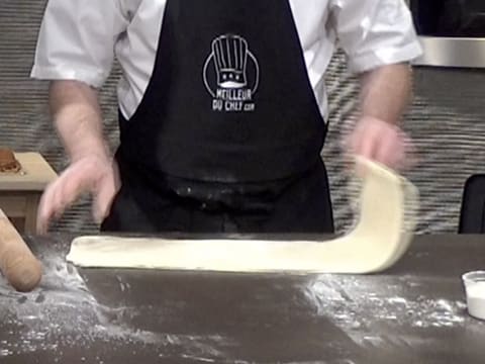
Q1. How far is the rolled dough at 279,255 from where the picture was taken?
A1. about 2.819 metres

